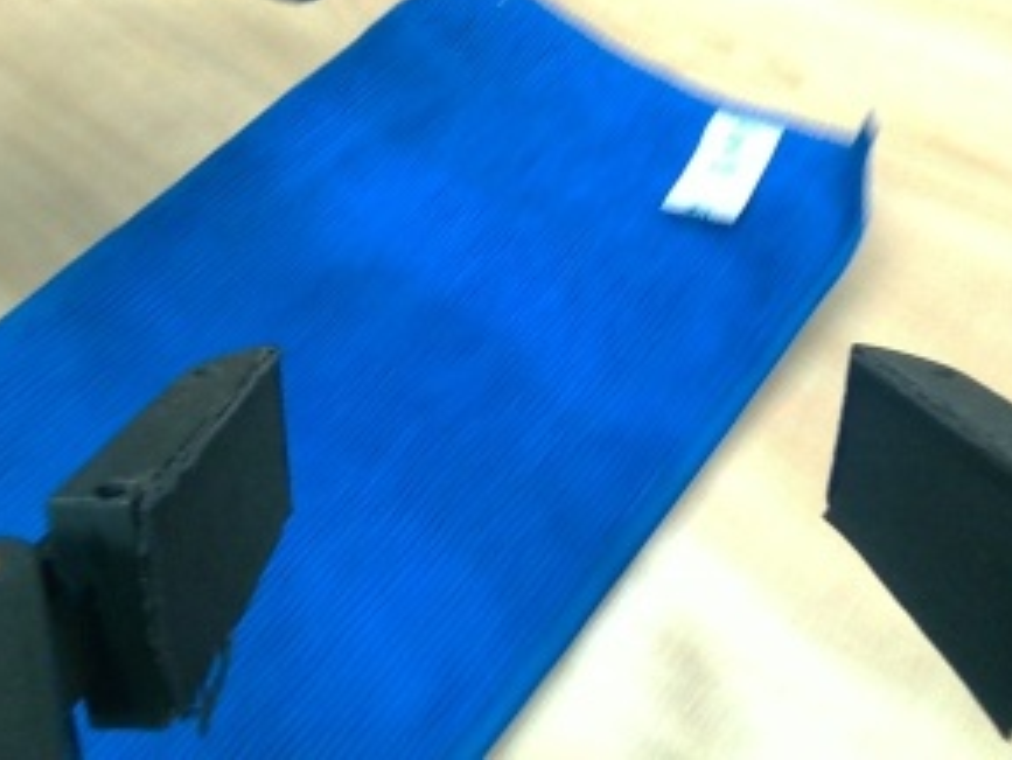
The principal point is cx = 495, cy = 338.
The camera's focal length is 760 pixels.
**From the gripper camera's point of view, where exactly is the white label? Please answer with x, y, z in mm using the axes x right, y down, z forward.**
(60, -41, 212)

